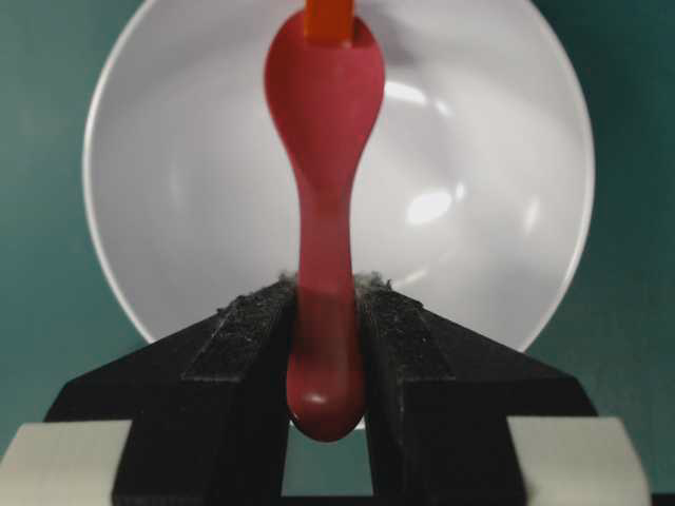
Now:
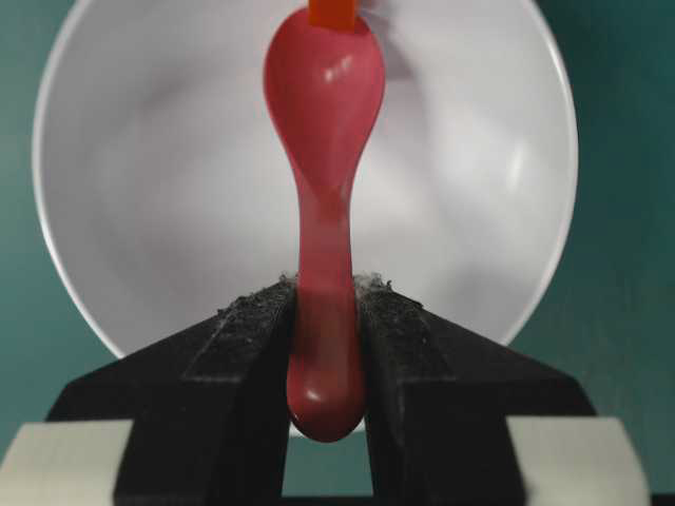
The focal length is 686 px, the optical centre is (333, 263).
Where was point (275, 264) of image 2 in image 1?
hidden
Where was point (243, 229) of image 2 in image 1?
[274, 224]
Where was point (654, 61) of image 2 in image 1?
out of view
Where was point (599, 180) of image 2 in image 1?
[624, 195]
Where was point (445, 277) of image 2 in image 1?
[469, 284]
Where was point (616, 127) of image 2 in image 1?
[644, 143]
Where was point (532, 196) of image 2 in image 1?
[559, 214]
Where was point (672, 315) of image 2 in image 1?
out of view
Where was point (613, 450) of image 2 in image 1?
on the gripper
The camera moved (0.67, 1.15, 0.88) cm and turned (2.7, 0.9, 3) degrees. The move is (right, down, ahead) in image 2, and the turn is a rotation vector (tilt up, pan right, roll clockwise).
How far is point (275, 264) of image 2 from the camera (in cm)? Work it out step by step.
Match in image 1: hidden, so can't triangulate
Estimated depth ≈ 25.9 cm
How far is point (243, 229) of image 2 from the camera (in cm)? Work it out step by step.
Match in image 1: (274, 224)
Lens distortion: small
Without the rotation = (274, 224) rotated by (-2.7, -0.9, -3) degrees = (262, 260)
Shift in y = 260 - 229 = 31 px
Pixels from centre = 260 - 263 = -3 px
Depth = (focal length * move down - pixels from centre * move ahead) / shift = (686 * 1.15 - (-3) * 0.88) / 31 = (788.9 - (-2.64)) / 31 = 791.54 / 31 = 25.5 cm
